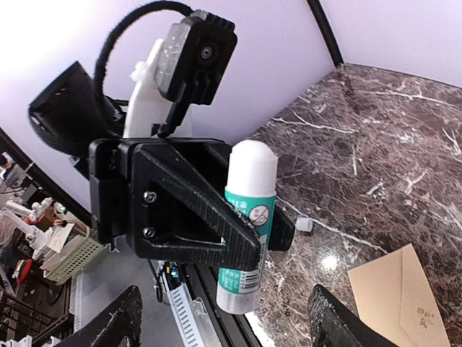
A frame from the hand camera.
How far am I from the envelope at [392, 290], measured at the fingertips, in mm?
The fingertips are 307 mm from the envelope at [392, 290].

Is the white cap at [253, 171] positioned to the left or right of the gripper in this frame?
The answer is right.

Distance between end-effector fingertips and the glue stick, in mm?
About 48 mm straight-line.

I'd like the distance from the camera to the white cap at [253, 171]. I need it in mm.
About 102 mm from the camera.

